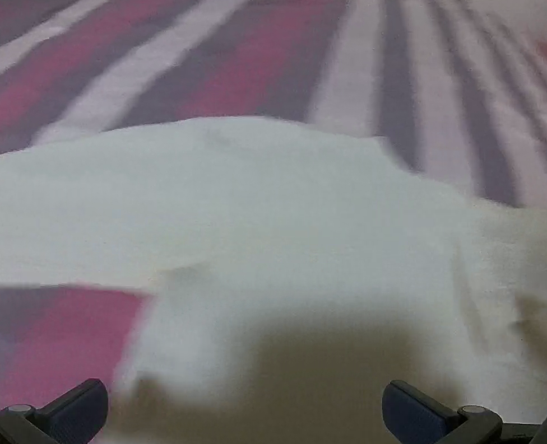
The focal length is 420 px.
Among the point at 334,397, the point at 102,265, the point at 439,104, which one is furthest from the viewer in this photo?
the point at 439,104

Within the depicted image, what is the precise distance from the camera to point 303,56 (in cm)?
46.8

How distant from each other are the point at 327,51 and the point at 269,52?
78 millimetres

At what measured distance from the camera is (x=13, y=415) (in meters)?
0.079

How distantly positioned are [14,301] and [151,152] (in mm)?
149

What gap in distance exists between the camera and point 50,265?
0.229 m

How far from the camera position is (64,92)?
36.3 cm

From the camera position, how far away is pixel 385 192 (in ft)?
1.020

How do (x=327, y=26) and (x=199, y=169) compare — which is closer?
(x=199, y=169)

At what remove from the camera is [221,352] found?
20.6cm

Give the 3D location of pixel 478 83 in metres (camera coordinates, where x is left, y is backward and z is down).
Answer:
(-0.293, -0.529, -0.207)

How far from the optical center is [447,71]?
528 millimetres

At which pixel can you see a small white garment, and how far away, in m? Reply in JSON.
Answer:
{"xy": [223, 209], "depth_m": 0.269}

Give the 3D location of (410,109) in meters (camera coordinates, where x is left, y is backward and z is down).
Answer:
(-0.146, -0.423, -0.123)

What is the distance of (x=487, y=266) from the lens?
28.0 cm

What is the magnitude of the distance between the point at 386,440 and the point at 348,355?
51mm

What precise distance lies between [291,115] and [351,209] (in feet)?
0.406

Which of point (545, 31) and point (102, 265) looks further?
point (545, 31)
